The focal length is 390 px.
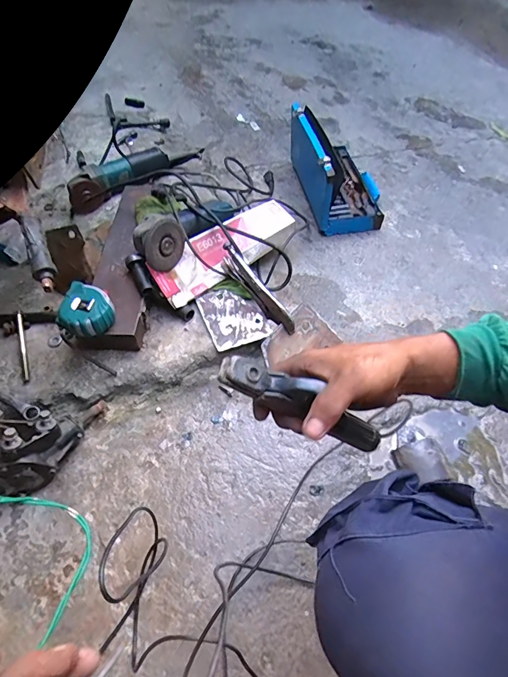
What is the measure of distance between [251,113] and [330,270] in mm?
856

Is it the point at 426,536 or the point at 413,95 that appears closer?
the point at 426,536

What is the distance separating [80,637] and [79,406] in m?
0.35

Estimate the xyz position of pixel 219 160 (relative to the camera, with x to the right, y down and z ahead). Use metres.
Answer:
(-0.104, -0.542, 1.204)

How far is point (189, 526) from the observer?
2.008 ft

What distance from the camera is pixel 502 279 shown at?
3.043ft

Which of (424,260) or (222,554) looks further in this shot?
(424,260)

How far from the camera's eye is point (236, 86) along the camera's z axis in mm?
1570

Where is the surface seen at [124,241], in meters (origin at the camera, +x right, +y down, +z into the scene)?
(-0.284, -0.211, 0.861)

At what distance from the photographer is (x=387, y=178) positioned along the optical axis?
1.21 meters

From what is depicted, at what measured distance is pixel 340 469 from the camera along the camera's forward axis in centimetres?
65.9

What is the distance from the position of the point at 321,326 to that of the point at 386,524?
1.781 feet

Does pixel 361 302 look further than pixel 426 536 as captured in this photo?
Yes

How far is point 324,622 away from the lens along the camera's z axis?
0.26m

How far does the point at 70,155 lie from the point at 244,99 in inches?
28.05

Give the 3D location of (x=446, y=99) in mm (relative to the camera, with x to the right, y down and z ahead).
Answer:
(783, -973, 1607)

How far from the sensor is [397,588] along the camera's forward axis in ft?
0.75

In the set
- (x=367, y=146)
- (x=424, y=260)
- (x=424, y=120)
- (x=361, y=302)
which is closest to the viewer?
(x=361, y=302)

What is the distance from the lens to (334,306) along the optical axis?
86.5cm

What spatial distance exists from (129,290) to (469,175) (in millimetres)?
1108

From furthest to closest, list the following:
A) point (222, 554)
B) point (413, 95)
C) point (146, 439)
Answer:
point (413, 95) → point (146, 439) → point (222, 554)

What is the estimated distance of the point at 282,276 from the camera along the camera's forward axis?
0.92 meters

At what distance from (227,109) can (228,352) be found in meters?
1.13
